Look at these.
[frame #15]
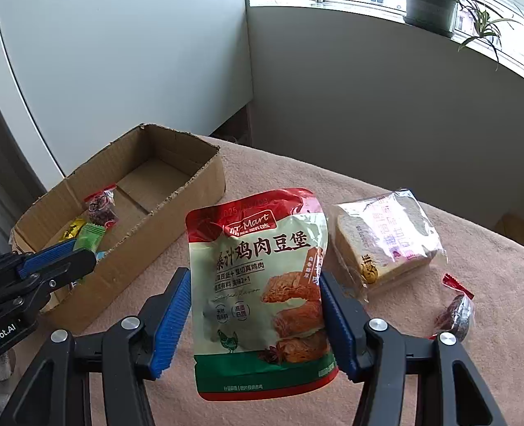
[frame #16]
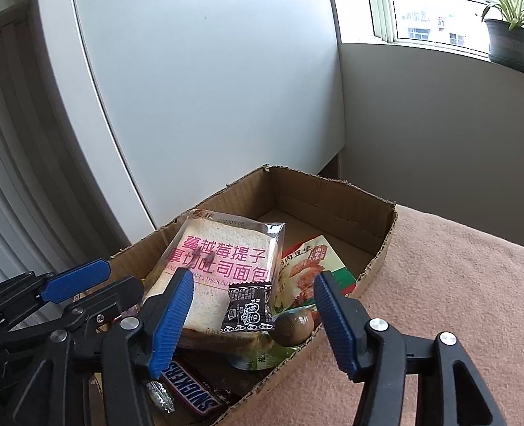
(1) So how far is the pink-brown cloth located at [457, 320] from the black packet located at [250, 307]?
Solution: 18.5cm
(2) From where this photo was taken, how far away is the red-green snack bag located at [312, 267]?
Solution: 18.3cm
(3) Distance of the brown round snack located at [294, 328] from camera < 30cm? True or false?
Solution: True
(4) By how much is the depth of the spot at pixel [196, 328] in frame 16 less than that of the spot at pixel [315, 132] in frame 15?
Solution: 62.7cm
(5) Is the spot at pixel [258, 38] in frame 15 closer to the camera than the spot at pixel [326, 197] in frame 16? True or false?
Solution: False
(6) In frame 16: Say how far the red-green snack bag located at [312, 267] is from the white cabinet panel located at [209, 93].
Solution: 26.4cm
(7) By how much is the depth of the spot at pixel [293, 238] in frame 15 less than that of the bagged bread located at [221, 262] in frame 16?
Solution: 6.7cm
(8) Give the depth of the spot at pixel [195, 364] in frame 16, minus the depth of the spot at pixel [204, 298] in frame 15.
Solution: 5.2cm
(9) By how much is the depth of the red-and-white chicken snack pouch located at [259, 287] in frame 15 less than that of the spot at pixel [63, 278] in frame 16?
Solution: 2.4cm
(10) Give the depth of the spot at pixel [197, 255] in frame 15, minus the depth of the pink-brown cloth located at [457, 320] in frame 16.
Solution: -4.2cm
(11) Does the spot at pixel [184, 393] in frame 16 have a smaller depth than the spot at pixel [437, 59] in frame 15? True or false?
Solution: True
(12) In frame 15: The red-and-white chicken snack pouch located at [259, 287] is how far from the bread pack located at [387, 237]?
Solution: 16.6cm
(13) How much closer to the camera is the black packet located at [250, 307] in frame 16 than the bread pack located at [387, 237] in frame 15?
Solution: 8.3cm
